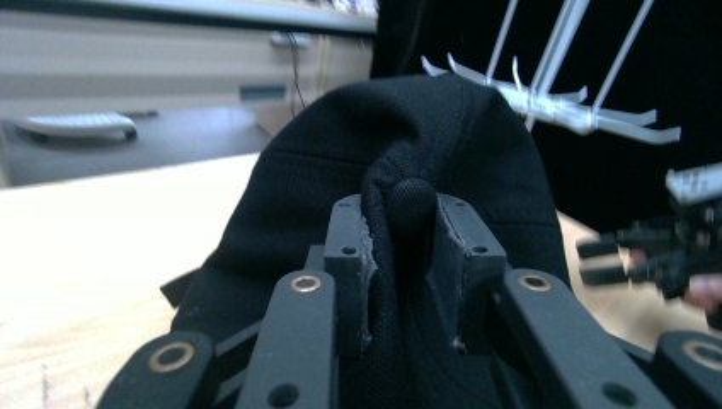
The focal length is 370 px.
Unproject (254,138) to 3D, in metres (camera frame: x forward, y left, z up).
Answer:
(1.938, 0.551, 0.341)

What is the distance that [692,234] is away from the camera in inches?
13.80

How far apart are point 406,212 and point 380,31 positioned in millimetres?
1388

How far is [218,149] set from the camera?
1779 millimetres

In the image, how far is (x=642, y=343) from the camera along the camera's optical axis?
1.249ft

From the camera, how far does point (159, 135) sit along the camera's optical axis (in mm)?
1783

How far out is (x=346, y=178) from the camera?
148mm

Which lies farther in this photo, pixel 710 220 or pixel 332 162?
pixel 710 220

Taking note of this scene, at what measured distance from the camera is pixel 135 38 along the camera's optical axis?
1.15m

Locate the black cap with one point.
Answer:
(401, 161)

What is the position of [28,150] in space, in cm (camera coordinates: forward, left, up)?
(146.5, 132.7, 21.2)

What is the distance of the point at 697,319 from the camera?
1.424 ft

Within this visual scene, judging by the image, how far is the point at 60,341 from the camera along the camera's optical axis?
0.888 ft

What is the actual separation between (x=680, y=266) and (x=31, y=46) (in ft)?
4.83

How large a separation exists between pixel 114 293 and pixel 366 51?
5.131 ft

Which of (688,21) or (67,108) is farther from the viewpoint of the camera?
(67,108)

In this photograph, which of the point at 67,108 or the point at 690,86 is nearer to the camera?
the point at 690,86

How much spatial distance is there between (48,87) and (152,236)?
107.1cm
